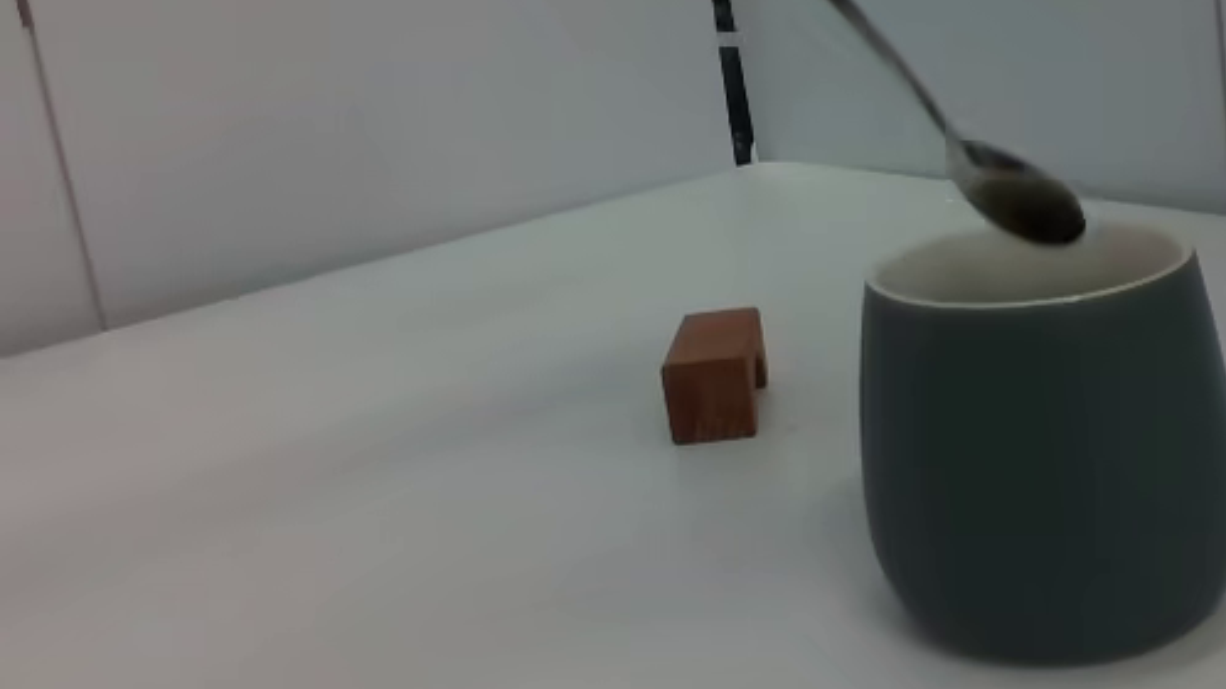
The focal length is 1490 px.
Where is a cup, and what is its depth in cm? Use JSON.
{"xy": [1047, 414], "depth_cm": 34.5}
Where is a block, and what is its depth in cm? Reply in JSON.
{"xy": [715, 370], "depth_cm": 54.5}
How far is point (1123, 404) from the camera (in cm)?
34.6
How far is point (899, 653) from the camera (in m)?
0.379
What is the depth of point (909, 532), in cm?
37.0
